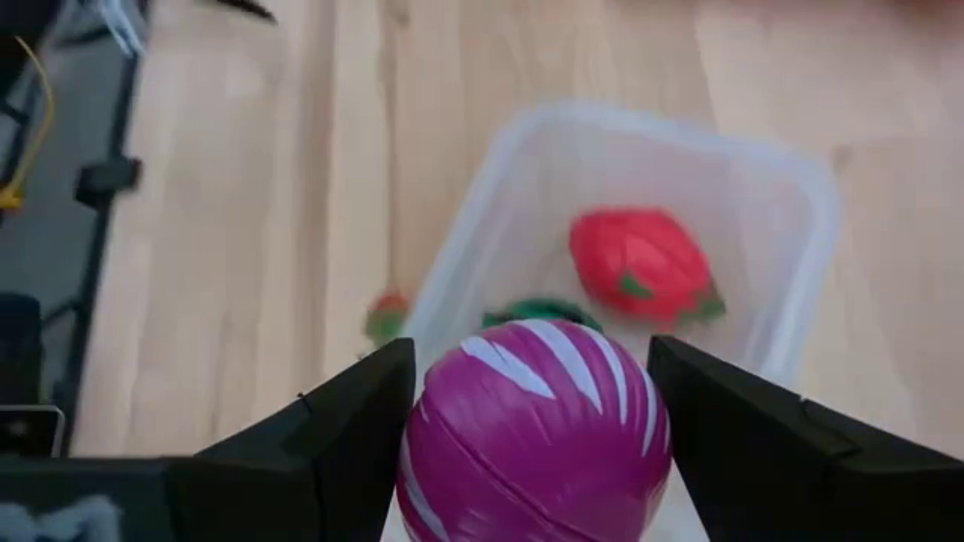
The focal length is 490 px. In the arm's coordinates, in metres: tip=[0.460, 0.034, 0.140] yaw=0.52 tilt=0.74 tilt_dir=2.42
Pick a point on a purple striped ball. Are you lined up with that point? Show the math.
Purple striped ball: pixel (535, 437)
Going straight down, the gripper lands at: (530, 356)
Offset right in the picture ≈ 0.007 m
Offset up in the picture ≈ -0.018 m
Picture right, in the arm's axes = (cos(yaw), sin(yaw)) = (cos(0.52), sin(0.52)) = (0.868, 0.497)
Picture up, in the arm's axes = (-sin(yaw), cos(yaw)) = (-0.497, 0.868)
Move = offset right * picture right + offset up * picture up = 0.007 * (0.868, 0.497) + (-0.018) * (-0.497, 0.868) = (0.015, -0.012) m
Goal = tip + move = (0.460, 0.034) + (0.015, -0.012) = (0.475, 0.022) m
Length of the move = sqrt(0.015^2 + (-0.012)^2) = 0.019 m
Lined up (within 0.02 m)? 0.019 < 0.02, so yes
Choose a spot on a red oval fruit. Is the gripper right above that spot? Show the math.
Red oval fruit: pixel (639, 259)
Going straight down, the gripper lands at: (530, 356)
Offset right in the picture ≈ 0.029 m
Offset up in the picture ≈ 0.053 m
Picture right, in the arm's axes = (cos(yaw), sin(yaw)) = (cos(0.52), sin(0.52)) = (0.868, 0.497)
Picture up, in the arm's axes = (-sin(yaw), cos(yaw)) = (-0.497, 0.868)
Move = offset right * picture right + offset up * picture up = 0.029 * (0.868, 0.497) + 0.053 * (-0.497, 0.868) = (-0.001, 0.060) m
Goal = tip + move = (0.460, 0.034) + (-0.001, 0.060) = (0.459, 0.094) m
Length of the move = sqrt((-0.001)^2 + 0.060^2) = 0.060 m
Lined up (within 0.02 m)? 0.060 >= 0.02, so no
